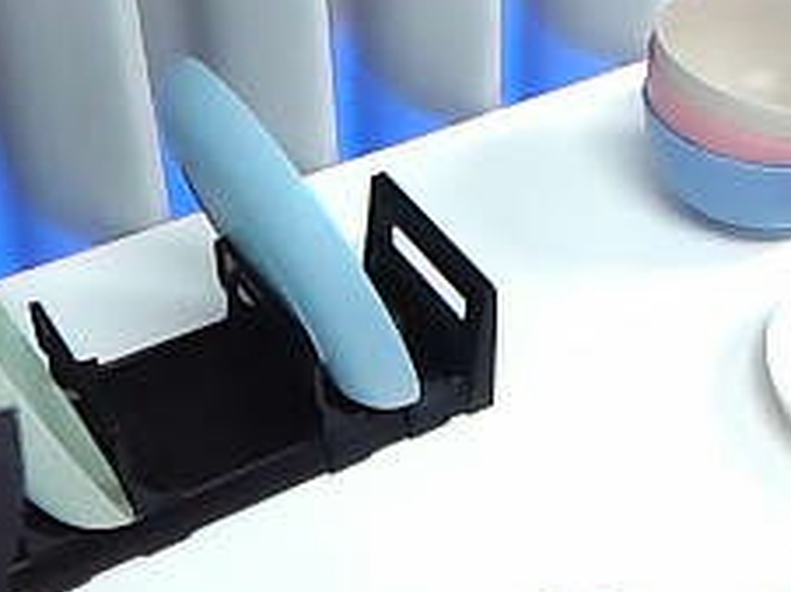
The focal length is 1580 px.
Query: Need the blue plate at column 253, row 201's length. Give it in mm. No need to be exact. Spell it out.
Result: One hundred ninety-four millimetres
Query: Range to the black dish rack at column 208, row 422? Give it in mm. No need to be exact. Spell it out.
Result: Seven hundred ninety-six millimetres
Query: I want to know how far the blue plate at column 253, row 201 is from the camera. Give it in mm. No need to be exact. Spell it out.
Result: Seven hundred six millimetres
